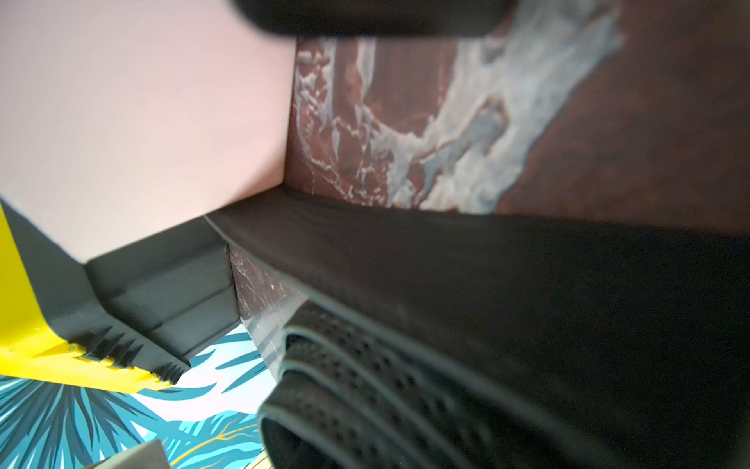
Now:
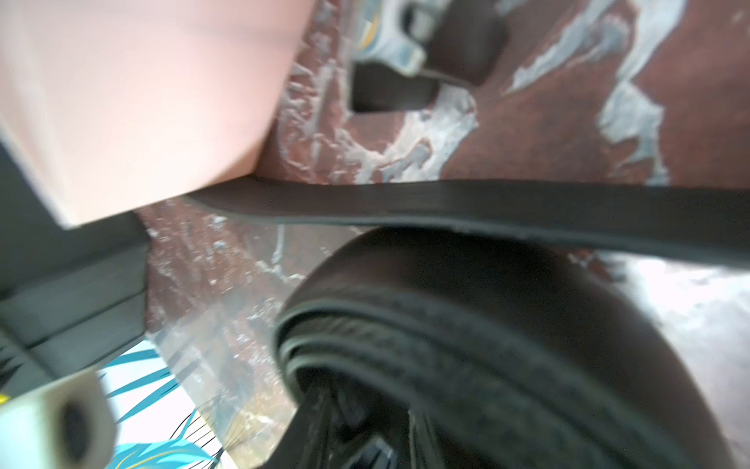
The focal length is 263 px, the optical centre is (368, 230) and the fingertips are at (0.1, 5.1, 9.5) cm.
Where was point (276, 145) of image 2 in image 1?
[298, 140]
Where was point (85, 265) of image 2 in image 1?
[173, 266]
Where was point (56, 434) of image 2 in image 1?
out of view
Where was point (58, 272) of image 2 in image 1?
[152, 273]
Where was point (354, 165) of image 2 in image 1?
[384, 158]
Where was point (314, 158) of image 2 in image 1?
[336, 153]
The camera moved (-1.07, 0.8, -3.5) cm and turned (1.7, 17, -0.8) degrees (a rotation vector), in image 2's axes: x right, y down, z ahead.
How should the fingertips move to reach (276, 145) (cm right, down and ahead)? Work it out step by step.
Same point in image 1: (298, 140)
Lens distortion: small
Without the rotation = (298, 140) rotated by (-1.7, -17, 0.8) degrees = (207, 135)
Parallax in x = 207 − 276 = -69 px
Pixels from centre = 207 − 368 = -161 px
Depth = (focal length × move right − pixels from centre × move ahead) / parallax = (263 × (-1.07) − (-161) × (-3.5)) / (-69) = (-281.41 − 563.5) / (-69) = -844.91 / (-69) = 12.2 cm
Right of the camera ≈ -4.3 cm
Down from the camera ≈ -3.7 cm
Offset = (right, down, depth) − fingertips = (-4.3, -3.7, 12.2) − (0.1, 5.1, 9.5) = (-4.4, -8.8, 2.7) cm
Between the fingers? no
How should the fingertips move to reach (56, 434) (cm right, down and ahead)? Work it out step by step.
Same point in image 1: out of view, so can't triangulate
Depth ≈ 8.1 cm
Right of the camera ≈ -9.7 cm
Down from the camera ≈ 5.9 cm
Offset = (right, down, depth) − fingertips = (-9.7, 5.9, 8.1) − (0.1, 5.1, 9.5) = (-9.8, 0.8, -1.4) cm
Between the fingers? no
